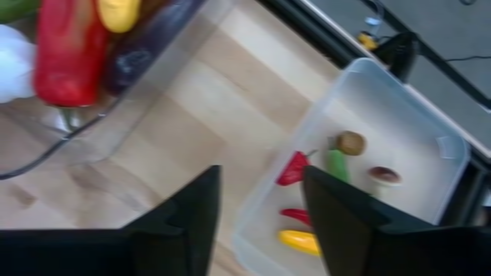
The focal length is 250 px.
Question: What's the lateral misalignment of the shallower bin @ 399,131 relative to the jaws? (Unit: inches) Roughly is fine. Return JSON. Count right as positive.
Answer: {"right_in": 6}

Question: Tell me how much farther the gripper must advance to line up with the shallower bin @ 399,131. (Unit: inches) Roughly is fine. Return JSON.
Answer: {"value_in": 6}

